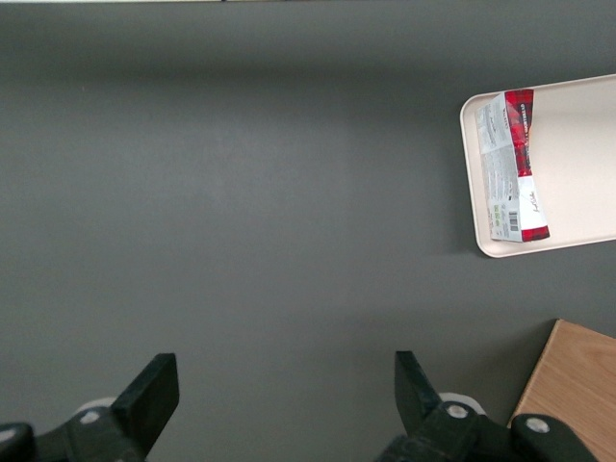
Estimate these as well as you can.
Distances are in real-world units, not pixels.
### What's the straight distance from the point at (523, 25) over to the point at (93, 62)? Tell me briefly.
The distance is about 70.1 centimeters.

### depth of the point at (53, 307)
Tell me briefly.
Estimated at 62.5 centimeters.

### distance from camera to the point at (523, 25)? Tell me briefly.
Roughly 60.1 centimeters.

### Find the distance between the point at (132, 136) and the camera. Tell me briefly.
61.2 centimeters or so.

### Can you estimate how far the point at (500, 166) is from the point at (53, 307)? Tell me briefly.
Looks like 75.9 centimeters.

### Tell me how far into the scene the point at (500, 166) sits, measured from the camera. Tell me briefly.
56.6 centimeters or so.

